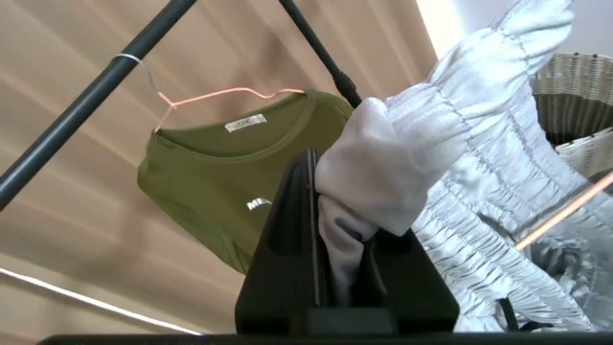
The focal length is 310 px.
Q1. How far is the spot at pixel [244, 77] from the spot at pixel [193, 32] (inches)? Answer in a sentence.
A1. The straight-line distance between the spot at pixel [244, 77] and the spot at pixel [193, 32] is 5.3 inches.

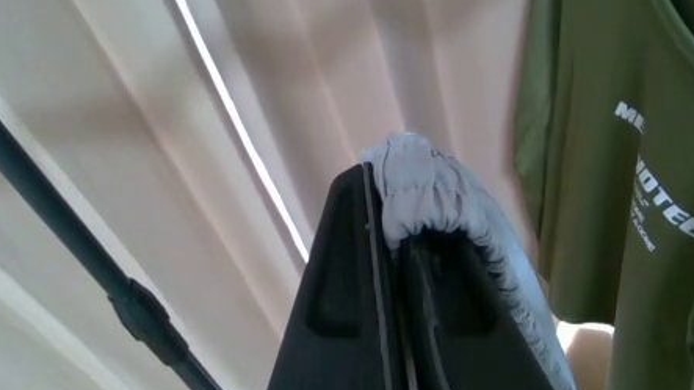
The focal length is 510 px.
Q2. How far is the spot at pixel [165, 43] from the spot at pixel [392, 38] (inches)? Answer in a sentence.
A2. The straight-line distance between the spot at pixel [165, 43] and the spot at pixel [392, 38] is 8.6 inches.

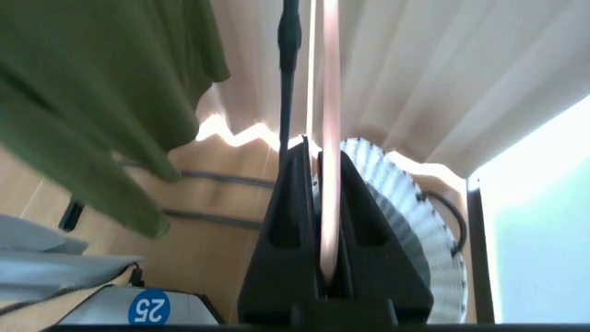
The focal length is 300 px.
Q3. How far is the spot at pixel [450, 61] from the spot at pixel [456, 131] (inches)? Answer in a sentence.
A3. The straight-line distance between the spot at pixel [450, 61] and the spot at pixel [456, 131] is 13.6 inches.

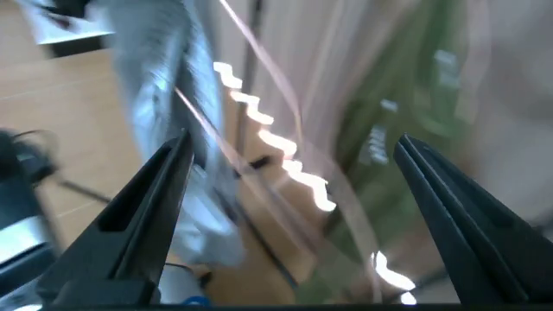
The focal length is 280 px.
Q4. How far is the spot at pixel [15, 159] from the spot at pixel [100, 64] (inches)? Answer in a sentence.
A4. The straight-line distance between the spot at pixel [15, 159] and the spot at pixel [100, 64] is 58.5 inches.

